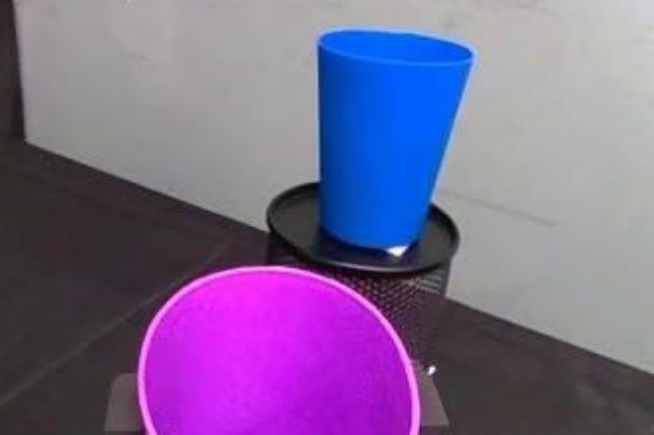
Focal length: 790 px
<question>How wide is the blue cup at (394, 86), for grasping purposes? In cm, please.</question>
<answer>Roughly 5.0 cm</answer>
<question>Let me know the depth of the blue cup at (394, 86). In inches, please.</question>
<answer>Roughly 11.6 in</answer>
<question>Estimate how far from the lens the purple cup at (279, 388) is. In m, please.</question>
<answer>Roughly 0.173 m</answer>
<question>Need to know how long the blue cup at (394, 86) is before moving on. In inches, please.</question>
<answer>Roughly 3.7 in</answer>
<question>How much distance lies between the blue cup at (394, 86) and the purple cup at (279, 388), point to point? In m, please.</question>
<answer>Roughly 0.154 m</answer>
